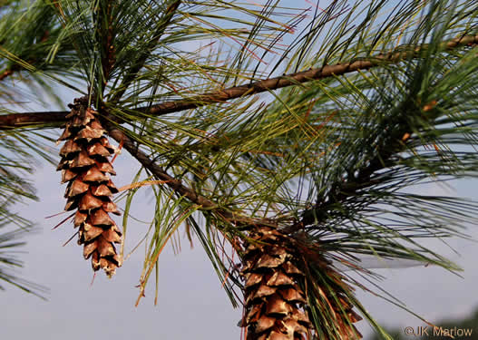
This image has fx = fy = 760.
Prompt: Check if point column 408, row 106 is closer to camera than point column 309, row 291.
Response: Yes

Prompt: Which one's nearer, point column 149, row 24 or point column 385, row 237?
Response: Point column 385, row 237

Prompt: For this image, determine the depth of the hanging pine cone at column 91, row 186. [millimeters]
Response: 537 millimeters

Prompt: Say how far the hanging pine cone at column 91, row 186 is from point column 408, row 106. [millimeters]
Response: 233 millimeters

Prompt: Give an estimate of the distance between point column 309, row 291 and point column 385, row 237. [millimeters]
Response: 73 millimeters

